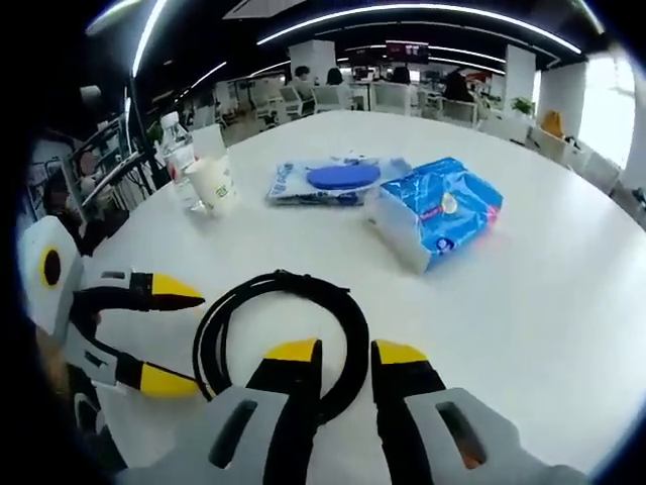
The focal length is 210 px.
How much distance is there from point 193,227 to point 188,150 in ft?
0.422

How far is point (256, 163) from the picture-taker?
44.5cm

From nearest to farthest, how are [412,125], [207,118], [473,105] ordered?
[412,125], [473,105], [207,118]

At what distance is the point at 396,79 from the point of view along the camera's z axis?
1883 mm

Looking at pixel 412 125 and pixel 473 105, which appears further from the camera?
pixel 473 105

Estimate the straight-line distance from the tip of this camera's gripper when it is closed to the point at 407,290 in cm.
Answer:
6.9

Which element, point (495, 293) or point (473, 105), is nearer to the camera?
point (495, 293)

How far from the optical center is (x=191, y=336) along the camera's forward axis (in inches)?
5.89

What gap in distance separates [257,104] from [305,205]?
5.136 meters

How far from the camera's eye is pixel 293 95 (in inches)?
106.75

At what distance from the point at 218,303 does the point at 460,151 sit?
1.859 feet

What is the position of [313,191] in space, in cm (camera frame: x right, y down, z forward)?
(-4.2, -7.6, 29.2)

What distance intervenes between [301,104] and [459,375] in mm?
3552

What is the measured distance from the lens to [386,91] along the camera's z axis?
79.28 inches

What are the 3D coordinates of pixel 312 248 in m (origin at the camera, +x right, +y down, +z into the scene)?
(-0.033, 0.002, 0.224)

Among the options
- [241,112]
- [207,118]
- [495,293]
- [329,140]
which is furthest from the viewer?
[241,112]

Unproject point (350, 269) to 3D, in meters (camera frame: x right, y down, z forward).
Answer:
(0.007, 0.022, 0.200)

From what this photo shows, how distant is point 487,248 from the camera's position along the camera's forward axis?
0.673 ft

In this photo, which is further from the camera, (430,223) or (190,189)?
(190,189)

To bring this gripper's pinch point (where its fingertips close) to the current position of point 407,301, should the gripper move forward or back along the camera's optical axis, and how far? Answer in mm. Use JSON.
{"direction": "forward", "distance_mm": 43}

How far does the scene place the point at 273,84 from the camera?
12.091 feet

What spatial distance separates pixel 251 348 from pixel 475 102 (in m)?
2.689

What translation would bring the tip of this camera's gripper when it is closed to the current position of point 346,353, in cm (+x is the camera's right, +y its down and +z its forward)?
(-0.9, 2.2, 1.5)

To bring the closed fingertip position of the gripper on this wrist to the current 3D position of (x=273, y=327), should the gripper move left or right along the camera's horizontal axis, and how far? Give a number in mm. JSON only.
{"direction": "left", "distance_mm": 69}

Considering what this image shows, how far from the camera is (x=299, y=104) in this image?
2.766 m

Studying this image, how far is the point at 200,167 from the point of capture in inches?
9.36

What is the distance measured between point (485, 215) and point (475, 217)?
1.8 centimetres
